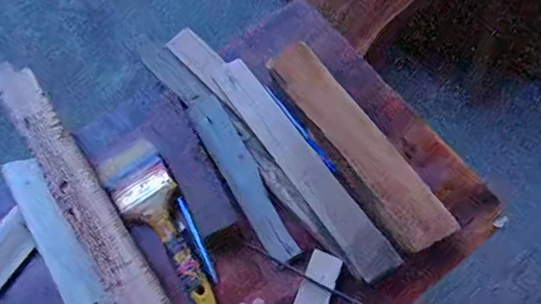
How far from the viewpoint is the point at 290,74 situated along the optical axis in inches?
22.40

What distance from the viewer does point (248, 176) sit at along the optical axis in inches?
21.39

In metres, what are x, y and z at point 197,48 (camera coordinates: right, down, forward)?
(-0.091, -0.129, 0.606)

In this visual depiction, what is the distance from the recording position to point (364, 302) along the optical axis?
0.488 metres

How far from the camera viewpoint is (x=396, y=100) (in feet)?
1.912

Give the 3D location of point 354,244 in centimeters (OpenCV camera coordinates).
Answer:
(8.8, 9.7, 50.7)

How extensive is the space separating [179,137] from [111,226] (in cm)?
12.4

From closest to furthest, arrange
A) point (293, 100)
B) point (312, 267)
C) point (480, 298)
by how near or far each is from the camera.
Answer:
point (480, 298) < point (312, 267) < point (293, 100)

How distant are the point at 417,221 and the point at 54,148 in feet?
1.315

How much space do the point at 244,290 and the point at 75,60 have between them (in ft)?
1.147

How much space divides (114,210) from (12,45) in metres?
0.246

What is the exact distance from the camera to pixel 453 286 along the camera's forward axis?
469 millimetres

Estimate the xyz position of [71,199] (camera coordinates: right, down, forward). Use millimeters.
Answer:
(-212, 51, 517)

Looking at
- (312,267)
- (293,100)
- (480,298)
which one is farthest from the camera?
(293,100)

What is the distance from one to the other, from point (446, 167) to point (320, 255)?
0.191m

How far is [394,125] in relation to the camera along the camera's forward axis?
1.947 feet

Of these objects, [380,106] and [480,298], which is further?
[380,106]

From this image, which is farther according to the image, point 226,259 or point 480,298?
point 226,259

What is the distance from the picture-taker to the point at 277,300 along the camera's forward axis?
1.626 feet

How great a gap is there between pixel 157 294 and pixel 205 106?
0.219 metres

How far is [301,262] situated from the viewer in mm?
510

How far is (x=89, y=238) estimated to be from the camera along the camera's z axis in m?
0.500

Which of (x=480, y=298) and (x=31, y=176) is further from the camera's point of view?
(x=31, y=176)
